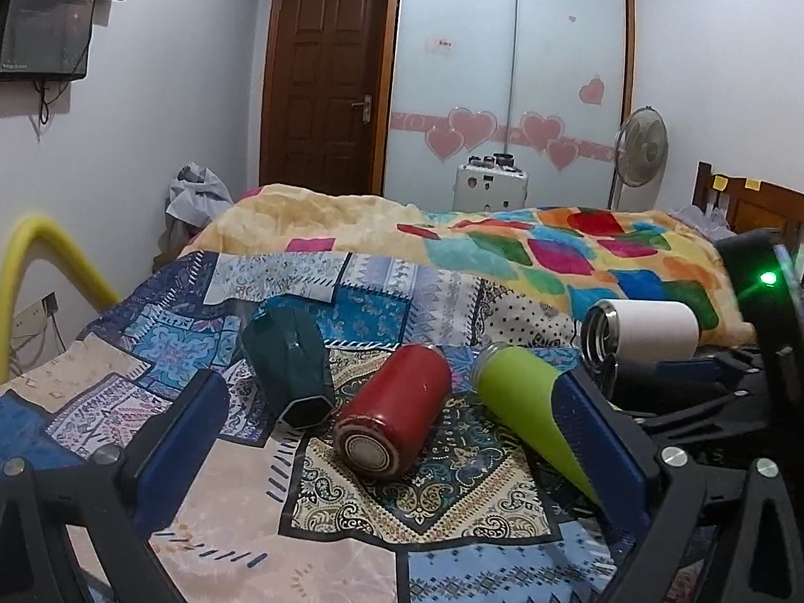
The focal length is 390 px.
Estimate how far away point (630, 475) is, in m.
0.062
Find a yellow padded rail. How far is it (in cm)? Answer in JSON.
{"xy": [76, 266], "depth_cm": 98.3}
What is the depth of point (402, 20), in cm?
187.1
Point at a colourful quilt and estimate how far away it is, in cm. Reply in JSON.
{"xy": [563, 257], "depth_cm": 84.6}
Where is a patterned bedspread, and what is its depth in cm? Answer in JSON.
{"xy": [472, 562], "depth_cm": 16.7}
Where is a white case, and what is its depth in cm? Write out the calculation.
Location: (483, 186)
Edge pixels: (454, 186), (527, 189)
Size in the image = sqrt((527 - 454)^2 + (189 - 186)^2) = 73 px
True size: about 35.9 cm
Depth = focal length * true size / size in the image = 390 * 35.9 / 73 = 191.8 cm
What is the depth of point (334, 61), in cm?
244.8
